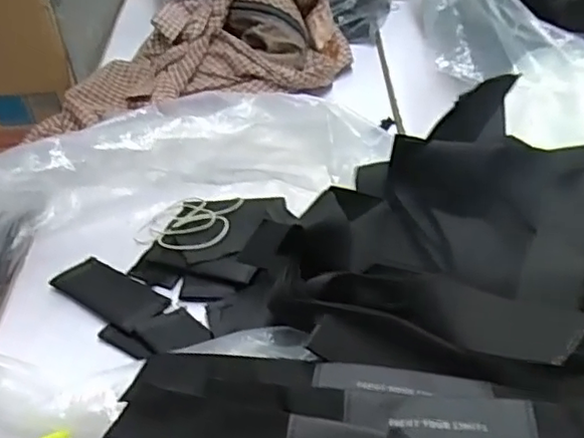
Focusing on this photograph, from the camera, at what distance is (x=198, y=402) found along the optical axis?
358 millimetres

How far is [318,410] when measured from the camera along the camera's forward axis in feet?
1.153

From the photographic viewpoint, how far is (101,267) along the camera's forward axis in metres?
0.573

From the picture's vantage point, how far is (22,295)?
0.541 m

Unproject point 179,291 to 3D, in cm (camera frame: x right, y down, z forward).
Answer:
(-9.9, 6.4, 54.8)

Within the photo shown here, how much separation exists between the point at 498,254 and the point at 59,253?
39.0 cm

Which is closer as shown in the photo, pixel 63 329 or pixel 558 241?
pixel 558 241

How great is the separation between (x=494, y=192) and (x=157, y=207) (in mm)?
330

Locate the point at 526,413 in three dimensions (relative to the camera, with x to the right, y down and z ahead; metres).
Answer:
(0.130, 0.108, 0.352)

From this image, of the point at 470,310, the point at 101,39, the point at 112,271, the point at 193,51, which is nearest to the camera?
the point at 470,310

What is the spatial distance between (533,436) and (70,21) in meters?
0.732

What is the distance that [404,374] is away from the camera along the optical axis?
388 mm

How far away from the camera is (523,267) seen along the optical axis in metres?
0.418

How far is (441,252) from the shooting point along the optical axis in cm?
45.8

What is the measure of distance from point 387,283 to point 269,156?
14.9cm

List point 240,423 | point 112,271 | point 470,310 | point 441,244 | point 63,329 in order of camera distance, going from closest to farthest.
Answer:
point 240,423, point 470,310, point 441,244, point 63,329, point 112,271

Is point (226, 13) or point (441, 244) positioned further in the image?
point (226, 13)

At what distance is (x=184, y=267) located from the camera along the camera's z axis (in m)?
0.560

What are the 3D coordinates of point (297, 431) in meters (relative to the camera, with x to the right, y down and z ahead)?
(0.003, 0.116, 0.342)

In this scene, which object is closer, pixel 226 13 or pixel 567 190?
pixel 567 190

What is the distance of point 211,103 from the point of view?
0.607 m

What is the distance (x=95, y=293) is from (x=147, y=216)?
0.111 meters

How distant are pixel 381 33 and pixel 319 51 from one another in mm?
106
